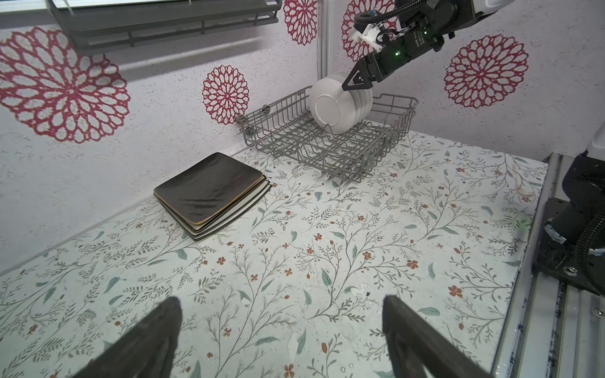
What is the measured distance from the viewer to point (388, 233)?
418 millimetres

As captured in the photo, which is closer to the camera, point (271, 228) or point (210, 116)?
point (271, 228)

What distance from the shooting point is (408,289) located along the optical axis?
33.5 cm

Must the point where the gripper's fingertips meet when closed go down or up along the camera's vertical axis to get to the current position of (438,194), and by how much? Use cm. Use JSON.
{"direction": "up", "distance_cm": 3.6}

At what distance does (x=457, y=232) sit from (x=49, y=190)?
2.897 ft

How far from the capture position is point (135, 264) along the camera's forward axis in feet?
1.425

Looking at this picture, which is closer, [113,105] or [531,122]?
[113,105]

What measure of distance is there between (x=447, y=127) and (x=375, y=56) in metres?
0.397

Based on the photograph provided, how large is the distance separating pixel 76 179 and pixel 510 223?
0.951 metres

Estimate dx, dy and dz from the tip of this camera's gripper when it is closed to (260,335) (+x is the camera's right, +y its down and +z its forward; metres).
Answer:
(-0.034, 0.155, 0.219)

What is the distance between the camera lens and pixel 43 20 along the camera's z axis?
1.297 ft

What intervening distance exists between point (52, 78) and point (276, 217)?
0.536m

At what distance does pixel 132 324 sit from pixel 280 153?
53.0 cm

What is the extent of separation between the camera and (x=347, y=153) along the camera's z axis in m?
0.653

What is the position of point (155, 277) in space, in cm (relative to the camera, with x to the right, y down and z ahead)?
(-24.6, 16.2, 40.7)

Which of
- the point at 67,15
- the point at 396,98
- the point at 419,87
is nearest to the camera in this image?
the point at 67,15

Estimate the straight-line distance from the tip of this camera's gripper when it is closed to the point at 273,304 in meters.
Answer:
0.280

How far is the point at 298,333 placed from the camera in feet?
1.015

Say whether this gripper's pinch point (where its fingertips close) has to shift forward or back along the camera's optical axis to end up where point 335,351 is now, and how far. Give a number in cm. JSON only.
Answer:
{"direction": "forward", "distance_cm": 19.4}

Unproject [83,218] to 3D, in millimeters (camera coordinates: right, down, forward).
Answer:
(-520, 77, 549)

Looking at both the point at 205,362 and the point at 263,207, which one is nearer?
the point at 205,362

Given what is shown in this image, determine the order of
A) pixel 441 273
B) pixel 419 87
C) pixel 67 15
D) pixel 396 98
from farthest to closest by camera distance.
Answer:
pixel 396 98 > pixel 419 87 > pixel 67 15 > pixel 441 273

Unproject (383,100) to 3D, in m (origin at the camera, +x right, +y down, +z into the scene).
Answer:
(0.378, -0.312, 0.805)

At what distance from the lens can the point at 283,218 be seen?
0.483 meters

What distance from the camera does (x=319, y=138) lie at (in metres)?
0.751

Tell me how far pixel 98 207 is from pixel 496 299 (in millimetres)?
854

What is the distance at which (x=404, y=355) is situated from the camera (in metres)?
0.080
